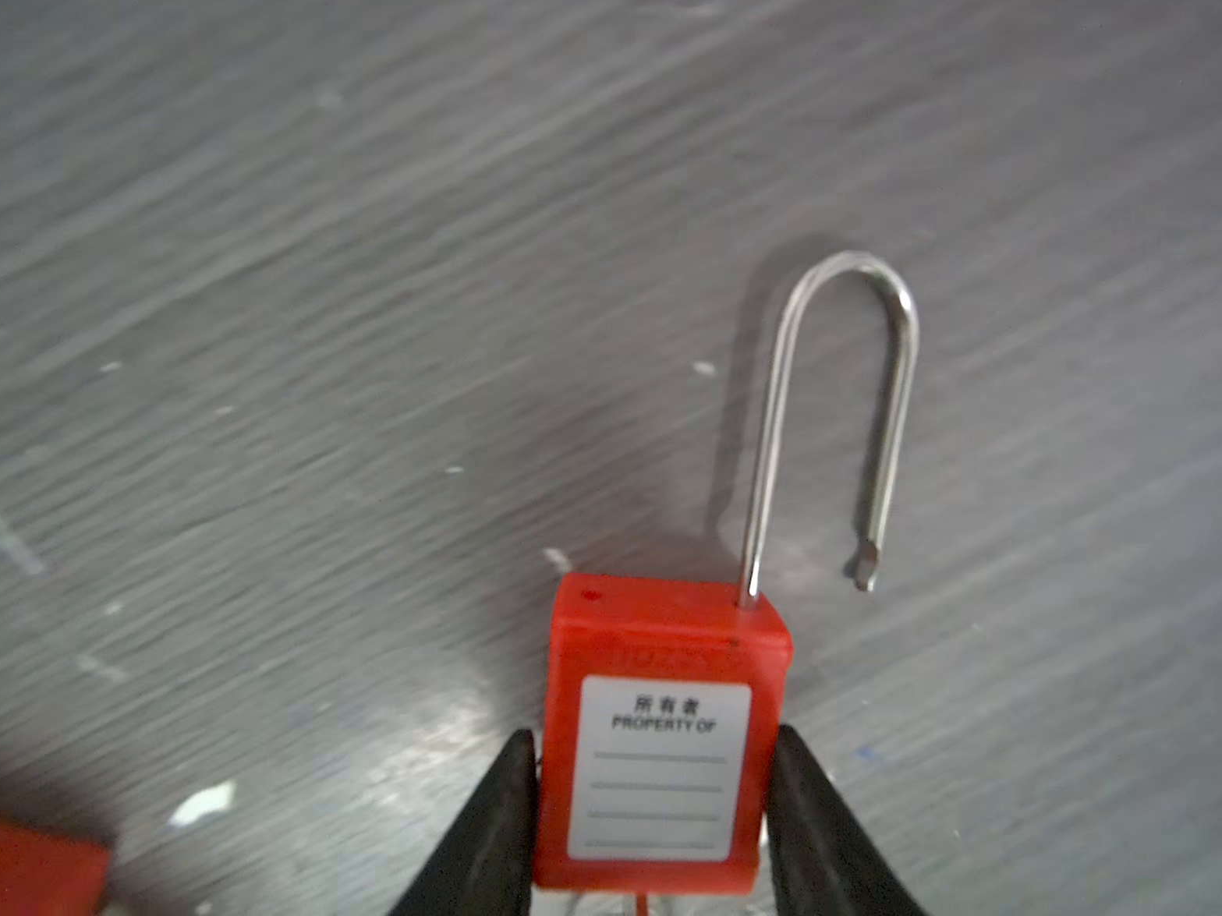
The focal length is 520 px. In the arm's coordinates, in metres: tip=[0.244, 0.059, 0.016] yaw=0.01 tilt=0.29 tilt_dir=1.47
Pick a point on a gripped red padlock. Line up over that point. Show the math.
Gripped red padlock: pixel (667, 653)
Spot straight below the gripper: (647, 750)
Gap right in the image: about 0.002 m
Gap up in the image: about 0.023 m
Image right, in the arm's axes = (cos(yaw), sin(yaw)) = (cos(0.01), sin(0.01)) = (1.000, 0.010)
Image up, in the arm's axes = (-sin(yaw), cos(yaw)) = (-0.010, 1.000)
Move = gap right * image right + gap up * image up = 0.002 * (1.000, 0.010) + 0.023 * (-0.010, 1.000) = (0.002, 0.023) m
Goal = tip + move = (0.244, 0.059) + (0.002, 0.023) = (0.246, 0.082) m
Length of the move = sqrt(0.002^2 + 0.023^2) = 0.023 m
Lined up before moving (within 0.02 m)? 0.023 >= 0.02, so no
